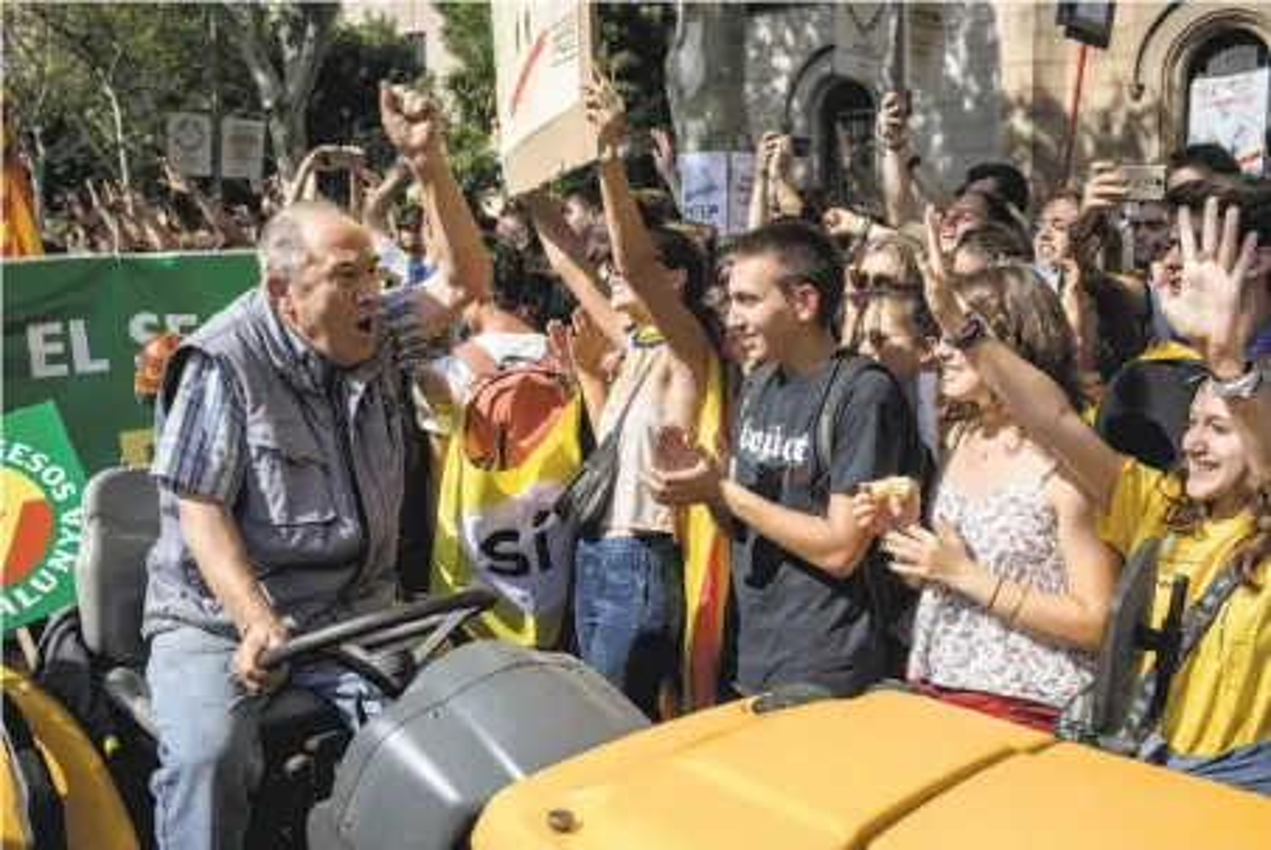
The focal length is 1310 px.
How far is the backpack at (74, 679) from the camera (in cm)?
309.5
